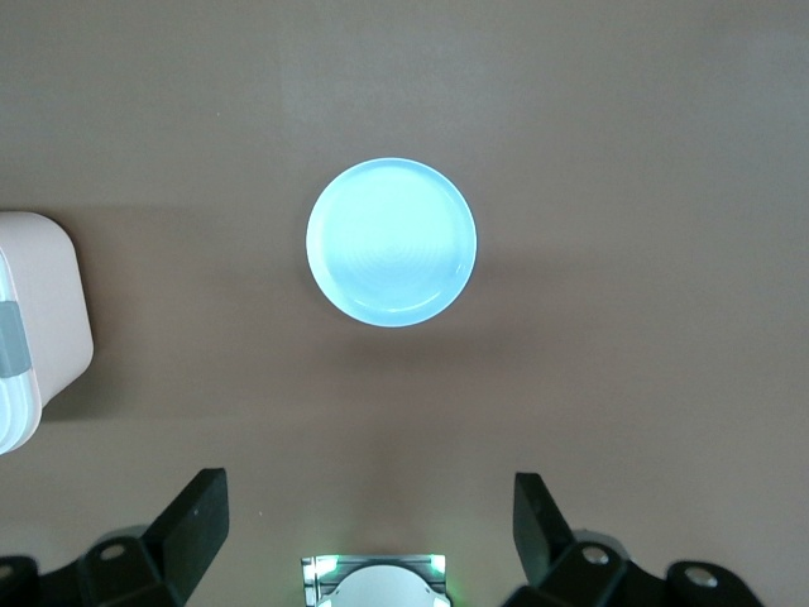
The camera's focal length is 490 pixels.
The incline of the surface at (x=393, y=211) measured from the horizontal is 2 deg.
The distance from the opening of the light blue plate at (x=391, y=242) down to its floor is 11 millimeters.
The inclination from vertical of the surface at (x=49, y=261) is 12 deg.
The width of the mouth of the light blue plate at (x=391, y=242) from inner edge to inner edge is 172 millimeters.
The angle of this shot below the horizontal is 74 deg.
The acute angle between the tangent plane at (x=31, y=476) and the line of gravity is 90 deg.
